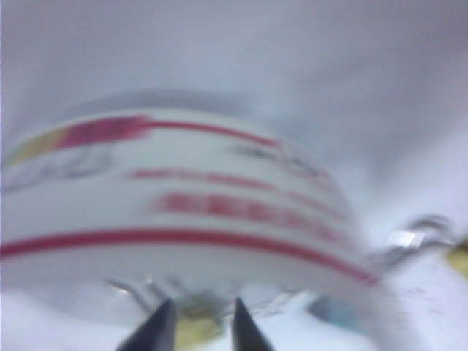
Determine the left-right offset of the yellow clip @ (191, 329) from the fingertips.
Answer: 0.8 cm to the left.
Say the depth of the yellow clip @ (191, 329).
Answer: 12.0 cm.
